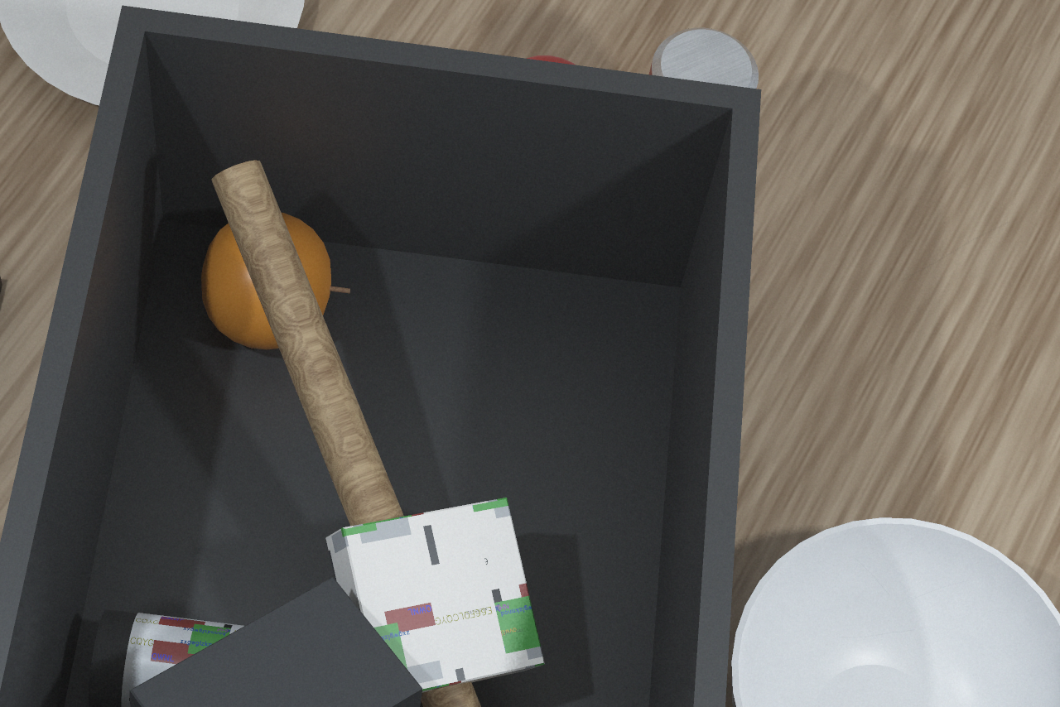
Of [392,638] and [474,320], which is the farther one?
[474,320]

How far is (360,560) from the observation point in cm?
103.3

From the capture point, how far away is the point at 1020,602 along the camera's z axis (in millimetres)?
1091

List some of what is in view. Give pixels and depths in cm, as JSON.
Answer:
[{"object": "box", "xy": [443, 591], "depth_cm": 104.4}]

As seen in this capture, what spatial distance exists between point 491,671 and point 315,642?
91 mm

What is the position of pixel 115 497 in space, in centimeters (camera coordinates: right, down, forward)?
(-20.4, 7.1, 113.0)

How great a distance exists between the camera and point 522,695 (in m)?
1.100

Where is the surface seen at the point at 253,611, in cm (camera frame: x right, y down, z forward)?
(-13.3, 12.4, 110.8)

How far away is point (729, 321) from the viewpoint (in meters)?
1.015

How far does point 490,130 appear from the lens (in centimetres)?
110.4

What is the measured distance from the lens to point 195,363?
1169 millimetres

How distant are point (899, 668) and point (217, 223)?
0.417 metres

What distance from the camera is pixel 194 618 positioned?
43.46 inches

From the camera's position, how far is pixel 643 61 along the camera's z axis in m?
1.287

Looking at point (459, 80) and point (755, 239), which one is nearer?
point (459, 80)

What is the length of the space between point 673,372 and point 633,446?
0.049m

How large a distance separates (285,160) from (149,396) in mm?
138
